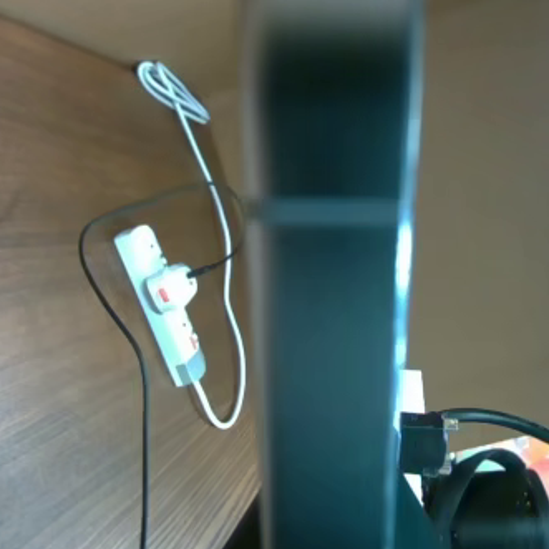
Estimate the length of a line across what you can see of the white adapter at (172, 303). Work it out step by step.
Real size ≈ 20.4 cm
Edge pixels: (140, 226), (202, 375)
Size in pixels = √((202 - 140)² + (375 - 226)²) = 161 px
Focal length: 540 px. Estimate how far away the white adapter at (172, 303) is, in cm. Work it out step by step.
Distance from the camera = focal length × real size / size in pixels = 540 × 20.4 / 161 = 68.4 cm
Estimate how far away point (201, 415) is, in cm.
71.0
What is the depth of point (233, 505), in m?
0.731
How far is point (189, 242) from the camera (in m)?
0.801
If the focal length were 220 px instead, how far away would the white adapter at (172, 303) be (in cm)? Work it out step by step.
Distance from the camera = focal length × real size / size in pixels = 220 × 20.4 / 161 = 27.9 cm
